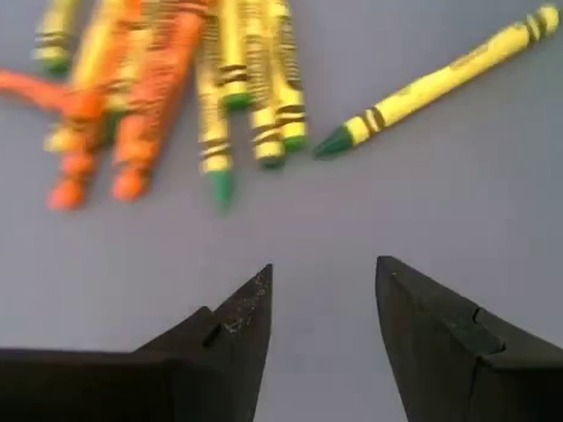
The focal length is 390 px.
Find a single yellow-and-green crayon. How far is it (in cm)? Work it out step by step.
Location: (439, 76)
Edges: (315, 153), (560, 13)
Apparent span = sqrt((560 - 315)^2 + (153 - 13)^2) = 282 px
Actual span: about 9.4 cm
Distance from the camera = focal length * actual span / apparent span = 390 * 9.4 / 282 = 13.0 cm
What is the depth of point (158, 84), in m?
0.142
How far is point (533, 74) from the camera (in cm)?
13.2
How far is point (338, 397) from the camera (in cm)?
12.7
